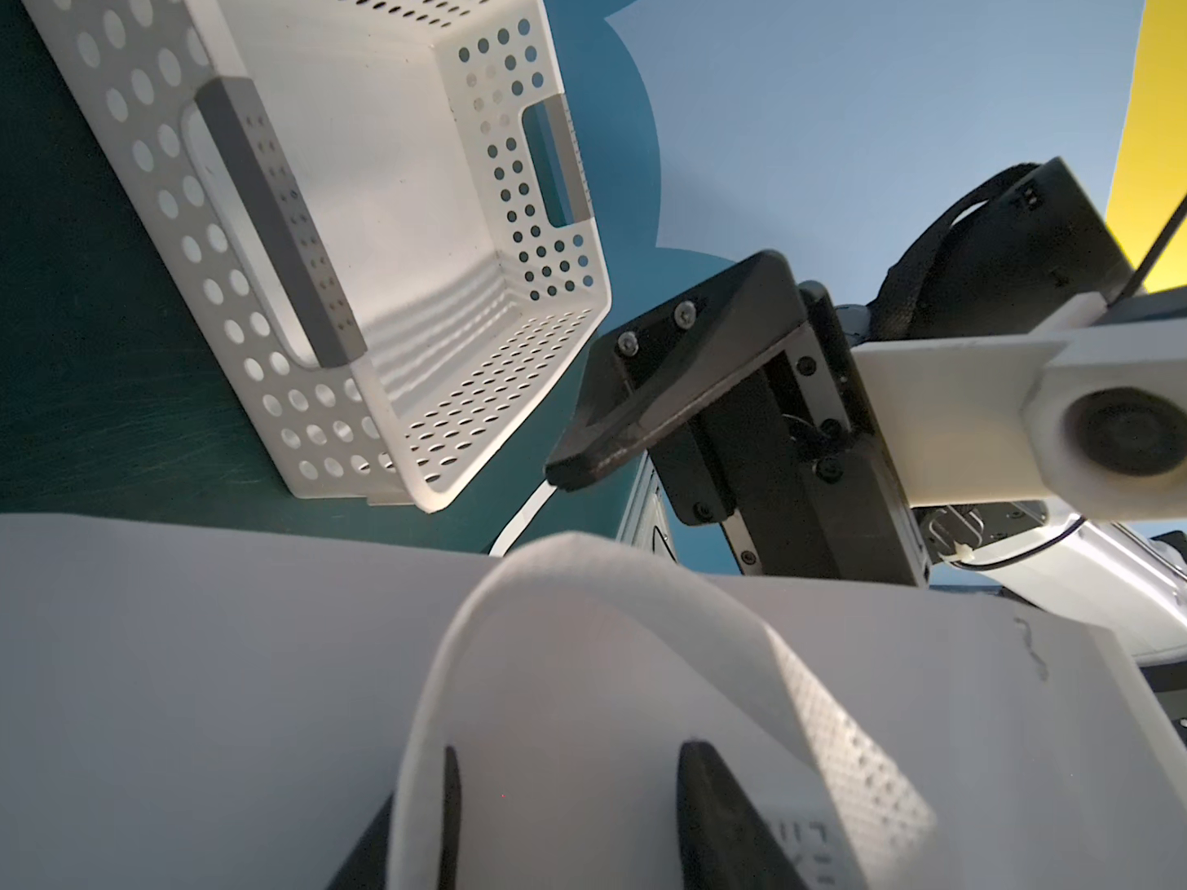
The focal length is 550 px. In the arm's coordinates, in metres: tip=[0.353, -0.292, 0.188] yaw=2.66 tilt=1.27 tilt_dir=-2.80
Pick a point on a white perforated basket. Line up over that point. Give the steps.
White perforated basket: pixel (513, 251)
Spot straight below the gripper: (478, 734)
Offset right in the image ≈ 0.219 m
Offset up in the image ≈ 0.278 m
Image right, in the arm's axes = (cos(yaw), sin(yaw)) = (cos(2.66), sin(2.66)) = (-0.886, 0.463)
Image up, in the arm's axes = (-sin(yaw), cos(yaw)) = (-0.463, -0.886)
Move = offset right * image right + offset up * image up = 0.219 * (-0.886, 0.463) + 0.278 * (-0.463, -0.886) = (-0.323, -0.145) m
Goal = tip + move = (0.353, -0.292) + (-0.323, -0.145) = (0.030, -0.437) m
Length of the move = sqrt((-0.323)^2 + (-0.145)^2) = 0.354 m
Lined up to begin with (within 0.02 m)? 0.354 >= 0.02, so no
